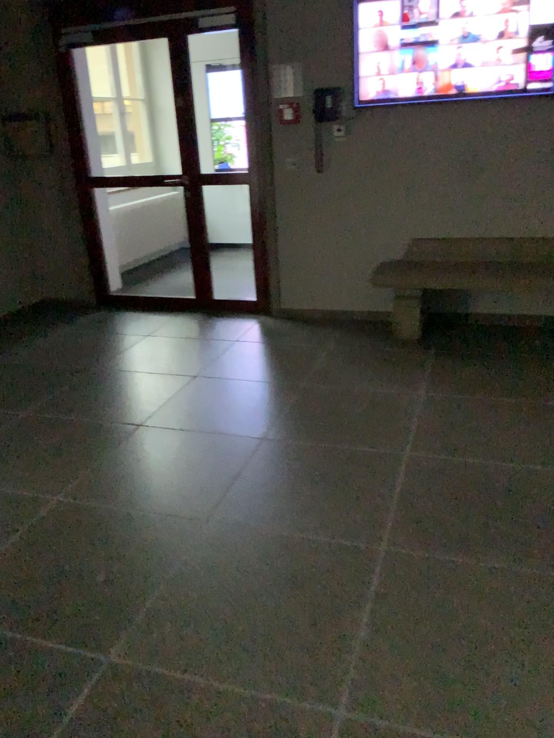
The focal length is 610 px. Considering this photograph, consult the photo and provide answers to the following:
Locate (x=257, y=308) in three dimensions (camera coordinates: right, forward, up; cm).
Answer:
(-15, 498, 43)

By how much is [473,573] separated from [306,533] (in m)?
0.60

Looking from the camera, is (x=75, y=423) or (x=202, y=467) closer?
(x=202, y=467)

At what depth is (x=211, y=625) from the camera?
1.87 meters

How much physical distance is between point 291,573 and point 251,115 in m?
3.50

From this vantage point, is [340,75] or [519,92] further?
[340,75]

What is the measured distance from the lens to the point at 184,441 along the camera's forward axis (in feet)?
9.88

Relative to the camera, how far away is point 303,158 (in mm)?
4406

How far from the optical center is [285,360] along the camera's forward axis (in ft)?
13.0

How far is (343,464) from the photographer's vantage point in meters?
2.72

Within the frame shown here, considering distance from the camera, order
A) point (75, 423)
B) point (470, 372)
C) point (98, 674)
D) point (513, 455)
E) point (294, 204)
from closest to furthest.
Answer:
point (98, 674) → point (513, 455) → point (75, 423) → point (470, 372) → point (294, 204)

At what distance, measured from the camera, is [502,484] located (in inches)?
97.0

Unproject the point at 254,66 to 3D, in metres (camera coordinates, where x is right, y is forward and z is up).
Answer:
(-0.15, 4.34, 2.09)

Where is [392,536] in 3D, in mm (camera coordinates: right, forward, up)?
(423, 2217, -636)

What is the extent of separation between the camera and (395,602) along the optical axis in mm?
1908

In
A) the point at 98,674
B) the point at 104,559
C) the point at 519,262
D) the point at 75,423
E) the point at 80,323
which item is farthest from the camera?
the point at 80,323

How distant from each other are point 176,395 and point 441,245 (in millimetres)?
2121

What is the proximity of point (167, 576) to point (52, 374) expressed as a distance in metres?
2.25

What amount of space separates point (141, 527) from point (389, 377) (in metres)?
1.78

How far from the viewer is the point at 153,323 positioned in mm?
4883

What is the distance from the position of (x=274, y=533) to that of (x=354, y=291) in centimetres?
265

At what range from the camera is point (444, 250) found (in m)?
4.23
